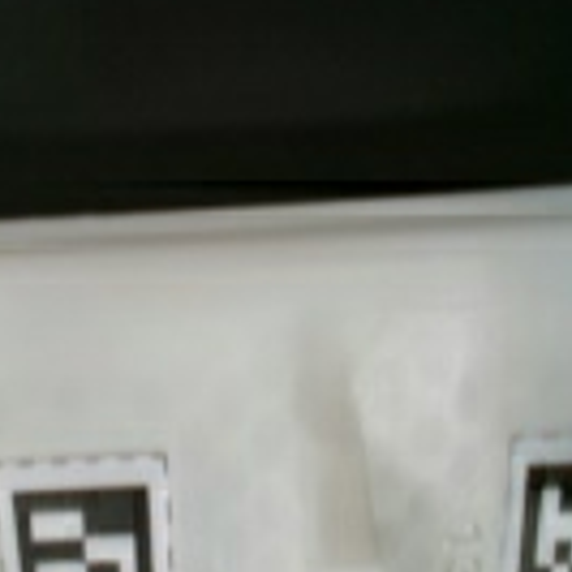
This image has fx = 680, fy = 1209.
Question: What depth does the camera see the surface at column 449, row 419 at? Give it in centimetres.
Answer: It's about 9.6 cm away.

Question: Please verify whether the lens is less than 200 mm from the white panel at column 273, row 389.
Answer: yes

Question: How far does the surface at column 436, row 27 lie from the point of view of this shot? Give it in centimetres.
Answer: The depth is 9.7 cm.

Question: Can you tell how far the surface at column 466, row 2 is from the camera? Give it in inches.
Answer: It's about 3.8 in away.

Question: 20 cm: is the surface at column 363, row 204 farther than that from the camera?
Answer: no

